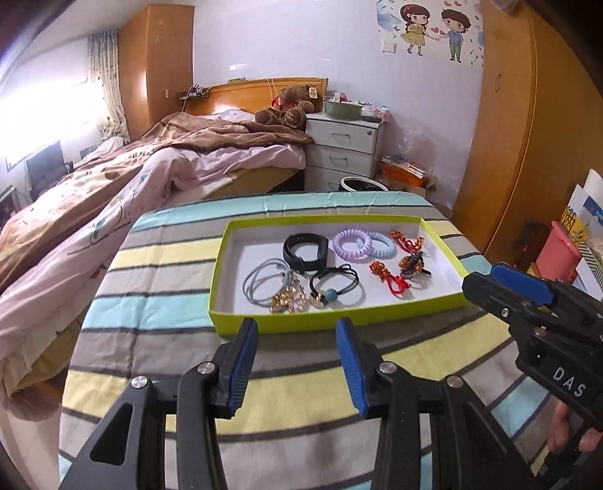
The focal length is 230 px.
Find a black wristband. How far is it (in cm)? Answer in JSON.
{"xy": [298, 264], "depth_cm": 25.2}
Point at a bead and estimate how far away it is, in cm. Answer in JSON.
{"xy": [329, 295], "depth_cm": 22.1}
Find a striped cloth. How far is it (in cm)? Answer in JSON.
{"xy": [298, 432], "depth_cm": 13.8}
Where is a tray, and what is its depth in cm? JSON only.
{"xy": [250, 242], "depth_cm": 30.3}
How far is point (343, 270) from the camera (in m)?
0.260
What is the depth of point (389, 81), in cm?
109.5
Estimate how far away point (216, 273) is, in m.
0.219
